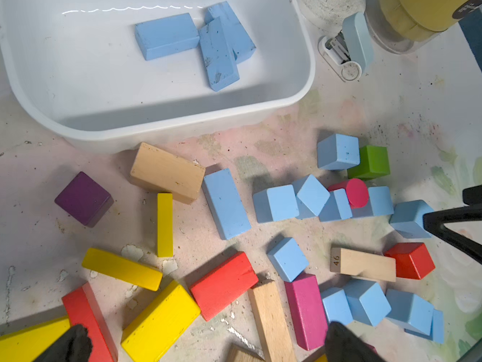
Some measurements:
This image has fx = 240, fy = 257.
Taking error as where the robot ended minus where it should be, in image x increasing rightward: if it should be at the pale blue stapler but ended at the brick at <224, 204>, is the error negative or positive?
negative
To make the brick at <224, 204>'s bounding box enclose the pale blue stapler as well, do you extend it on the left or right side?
right
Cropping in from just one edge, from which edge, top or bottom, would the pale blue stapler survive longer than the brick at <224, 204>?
bottom
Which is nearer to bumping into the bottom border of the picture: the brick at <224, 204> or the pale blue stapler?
the brick
